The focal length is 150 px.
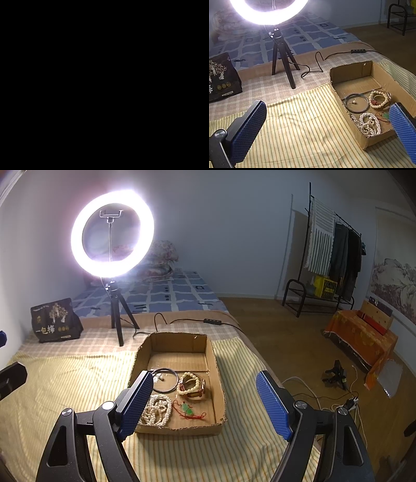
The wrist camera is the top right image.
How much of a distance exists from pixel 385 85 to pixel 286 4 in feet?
1.30

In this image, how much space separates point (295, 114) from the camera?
411 mm

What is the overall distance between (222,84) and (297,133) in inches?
12.41

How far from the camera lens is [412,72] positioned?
1.01 m

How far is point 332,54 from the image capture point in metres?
0.67

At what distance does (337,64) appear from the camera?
23.42 inches

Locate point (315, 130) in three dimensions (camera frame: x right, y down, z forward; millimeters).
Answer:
(4, 118, 365)

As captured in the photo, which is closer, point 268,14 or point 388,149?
point 388,149

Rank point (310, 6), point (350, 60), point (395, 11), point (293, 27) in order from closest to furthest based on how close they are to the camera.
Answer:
point (350, 60)
point (293, 27)
point (310, 6)
point (395, 11)

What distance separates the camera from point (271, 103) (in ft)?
1.46

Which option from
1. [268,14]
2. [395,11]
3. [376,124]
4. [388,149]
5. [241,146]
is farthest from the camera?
[395,11]

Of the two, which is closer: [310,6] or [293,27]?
[293,27]

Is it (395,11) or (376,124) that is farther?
(395,11)

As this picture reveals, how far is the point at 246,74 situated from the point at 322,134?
1.356ft

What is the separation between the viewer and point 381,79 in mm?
445

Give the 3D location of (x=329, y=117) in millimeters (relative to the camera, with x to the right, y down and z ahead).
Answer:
(43, 90, 390)

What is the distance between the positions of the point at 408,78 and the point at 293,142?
0.44 m

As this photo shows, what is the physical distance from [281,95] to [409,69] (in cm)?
108.9

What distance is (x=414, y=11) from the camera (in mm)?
1597

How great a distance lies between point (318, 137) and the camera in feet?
1.15

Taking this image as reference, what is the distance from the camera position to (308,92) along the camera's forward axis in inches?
18.68

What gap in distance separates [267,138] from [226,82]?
0.26 metres

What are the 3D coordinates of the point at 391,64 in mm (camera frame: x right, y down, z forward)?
(314, -70, 536)
